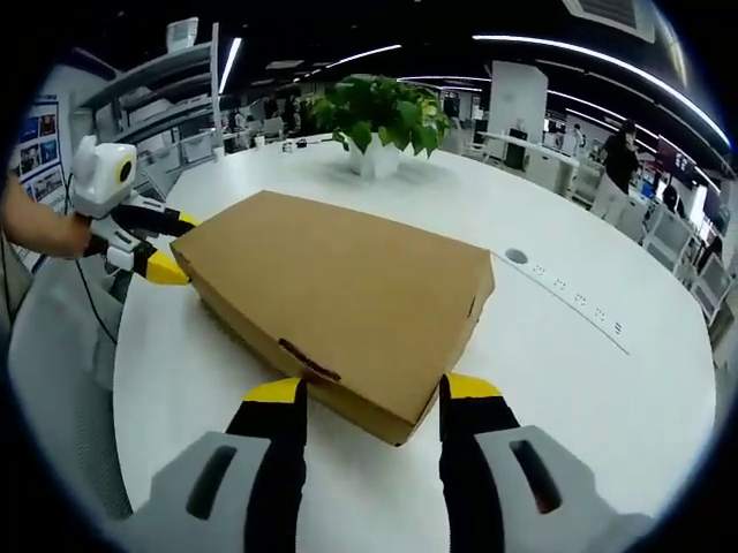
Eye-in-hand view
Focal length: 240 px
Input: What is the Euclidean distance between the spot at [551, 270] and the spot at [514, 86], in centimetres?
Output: about 572.7cm
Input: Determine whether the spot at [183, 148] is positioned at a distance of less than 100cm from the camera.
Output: no
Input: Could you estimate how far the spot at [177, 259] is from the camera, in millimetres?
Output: about 203mm
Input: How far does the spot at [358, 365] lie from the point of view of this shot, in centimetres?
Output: about 10.4cm
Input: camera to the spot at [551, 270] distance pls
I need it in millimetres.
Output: about 311mm
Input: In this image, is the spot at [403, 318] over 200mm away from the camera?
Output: no
